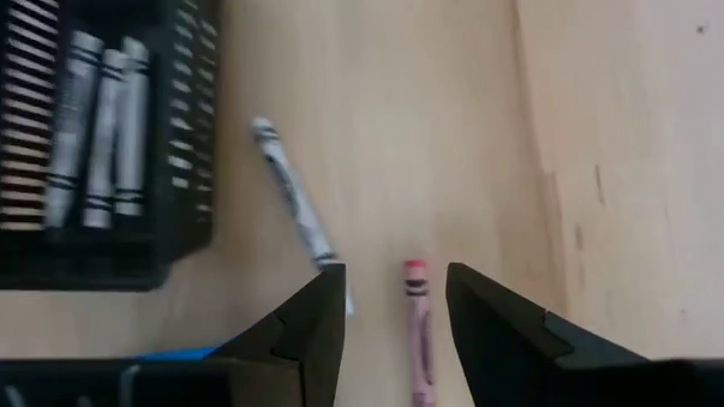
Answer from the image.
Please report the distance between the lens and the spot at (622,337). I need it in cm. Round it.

About 14 cm.

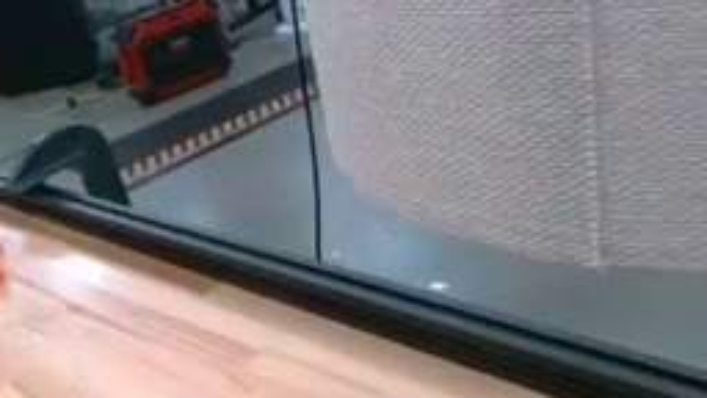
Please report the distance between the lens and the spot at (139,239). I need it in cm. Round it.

About 58 cm.

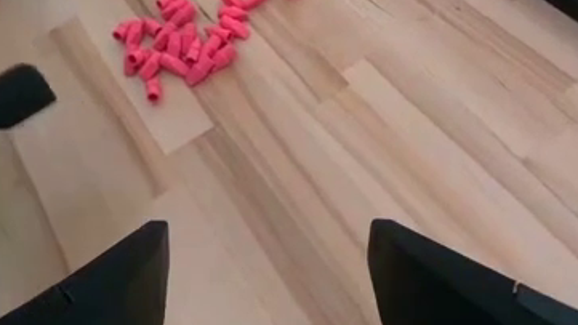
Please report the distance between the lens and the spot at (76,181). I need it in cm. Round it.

About 36 cm.

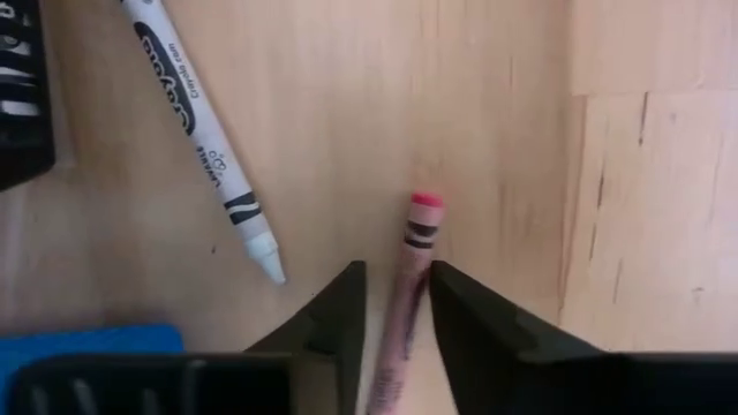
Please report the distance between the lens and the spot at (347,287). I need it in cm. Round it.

About 8 cm.

